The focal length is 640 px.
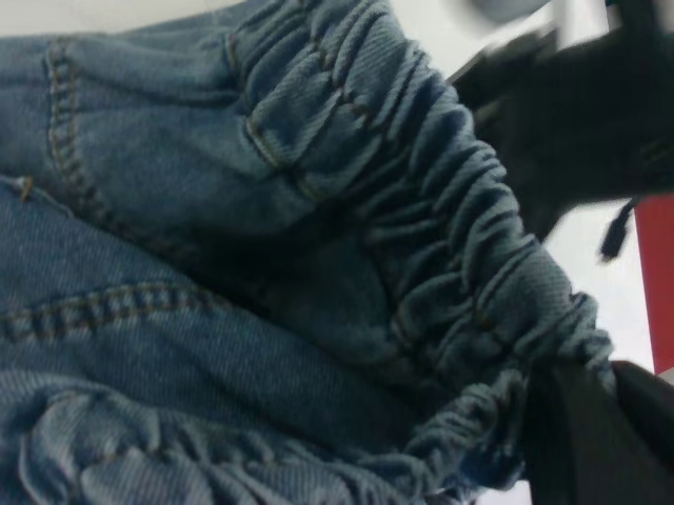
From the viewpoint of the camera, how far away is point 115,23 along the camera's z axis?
346 millimetres

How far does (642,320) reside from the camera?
2.367ft

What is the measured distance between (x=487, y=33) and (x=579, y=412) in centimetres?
53.1

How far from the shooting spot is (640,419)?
103 mm

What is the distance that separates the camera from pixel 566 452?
92mm

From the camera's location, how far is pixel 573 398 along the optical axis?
4.23 inches

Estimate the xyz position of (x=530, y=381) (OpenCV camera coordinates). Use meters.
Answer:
(0.036, 0.023, 0.125)

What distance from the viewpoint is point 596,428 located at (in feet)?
0.324

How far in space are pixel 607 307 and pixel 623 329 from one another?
0.041 meters

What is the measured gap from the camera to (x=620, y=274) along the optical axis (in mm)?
698

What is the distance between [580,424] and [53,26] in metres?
0.321

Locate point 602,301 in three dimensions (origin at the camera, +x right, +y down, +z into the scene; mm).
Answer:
(265, 43, 666)

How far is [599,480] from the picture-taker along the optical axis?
0.085 m

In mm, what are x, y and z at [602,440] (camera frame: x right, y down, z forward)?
(38, 27, 96)

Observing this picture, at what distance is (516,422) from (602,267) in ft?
1.956

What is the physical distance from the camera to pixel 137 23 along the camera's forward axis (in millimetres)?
353
